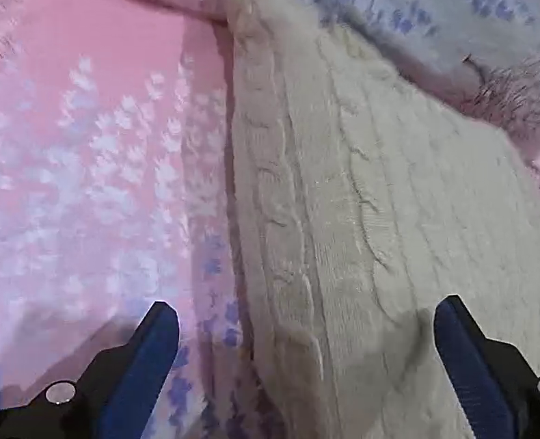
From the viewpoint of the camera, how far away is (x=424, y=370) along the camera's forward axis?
0.124m

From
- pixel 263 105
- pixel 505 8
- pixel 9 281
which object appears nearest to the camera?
pixel 9 281

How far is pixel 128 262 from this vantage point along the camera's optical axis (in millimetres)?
132

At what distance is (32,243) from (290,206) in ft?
0.270

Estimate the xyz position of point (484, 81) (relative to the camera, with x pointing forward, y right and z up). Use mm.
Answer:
(260, 151, 97)

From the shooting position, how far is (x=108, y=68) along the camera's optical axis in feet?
0.502

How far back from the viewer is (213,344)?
0.144 metres

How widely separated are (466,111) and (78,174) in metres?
0.281

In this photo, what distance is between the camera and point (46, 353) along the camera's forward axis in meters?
0.106

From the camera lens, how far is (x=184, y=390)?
132 mm

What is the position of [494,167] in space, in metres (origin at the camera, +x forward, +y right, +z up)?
(0.226, 0.134, 0.030)

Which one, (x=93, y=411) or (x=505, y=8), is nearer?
(x=93, y=411)

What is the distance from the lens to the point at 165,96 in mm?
165

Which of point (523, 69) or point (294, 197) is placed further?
point (523, 69)

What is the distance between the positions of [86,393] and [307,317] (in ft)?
0.211

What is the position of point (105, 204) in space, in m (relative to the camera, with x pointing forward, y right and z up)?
(0.134, -0.055, 0.004)

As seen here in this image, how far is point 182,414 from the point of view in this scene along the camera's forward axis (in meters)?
0.128

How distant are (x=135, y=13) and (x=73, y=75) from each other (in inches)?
2.14

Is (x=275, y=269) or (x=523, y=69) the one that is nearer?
(x=275, y=269)

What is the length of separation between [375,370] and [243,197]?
7.1 cm

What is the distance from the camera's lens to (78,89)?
0.141 metres

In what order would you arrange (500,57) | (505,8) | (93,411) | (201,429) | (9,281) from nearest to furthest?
(93,411) < (9,281) < (201,429) < (505,8) < (500,57)

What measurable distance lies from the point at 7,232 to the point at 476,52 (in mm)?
272
